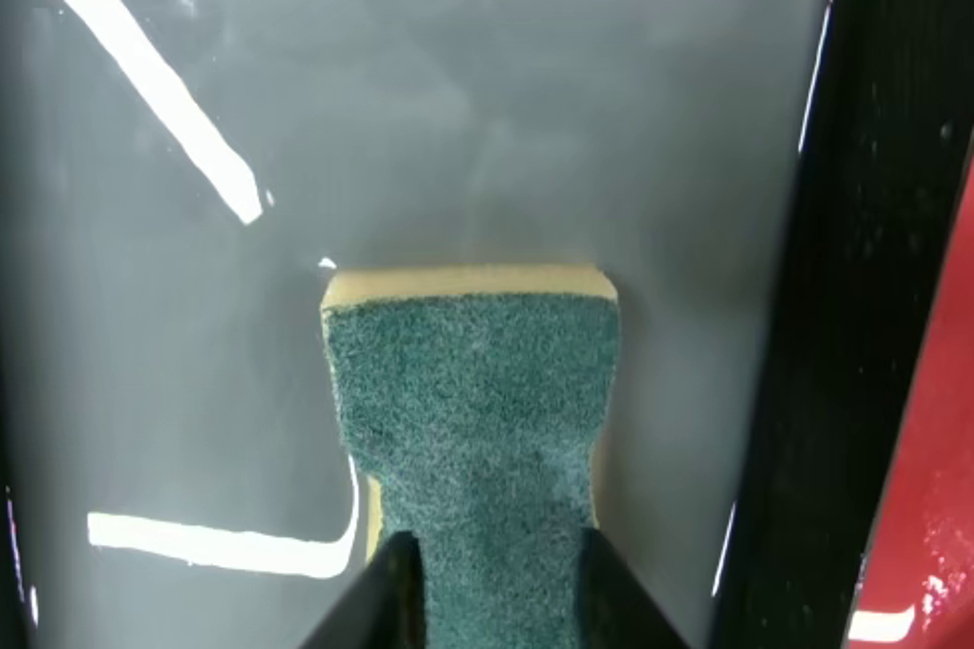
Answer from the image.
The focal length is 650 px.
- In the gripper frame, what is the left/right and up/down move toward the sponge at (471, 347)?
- left: 0.4 cm and up: 2.0 cm
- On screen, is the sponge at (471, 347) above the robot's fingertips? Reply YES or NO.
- YES
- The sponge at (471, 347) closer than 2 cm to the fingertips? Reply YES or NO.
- NO
